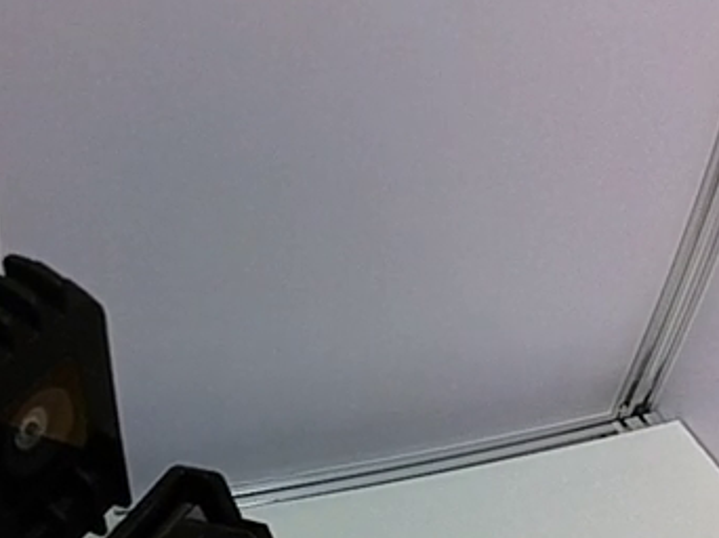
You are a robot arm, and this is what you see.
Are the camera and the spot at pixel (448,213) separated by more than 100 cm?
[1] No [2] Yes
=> 1
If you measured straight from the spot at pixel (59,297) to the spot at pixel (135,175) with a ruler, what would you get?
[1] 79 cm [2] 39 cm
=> 2
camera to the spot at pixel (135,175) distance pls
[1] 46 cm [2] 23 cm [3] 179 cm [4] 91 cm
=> 1
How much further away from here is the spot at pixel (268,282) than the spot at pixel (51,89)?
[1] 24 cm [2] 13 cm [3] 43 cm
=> 2
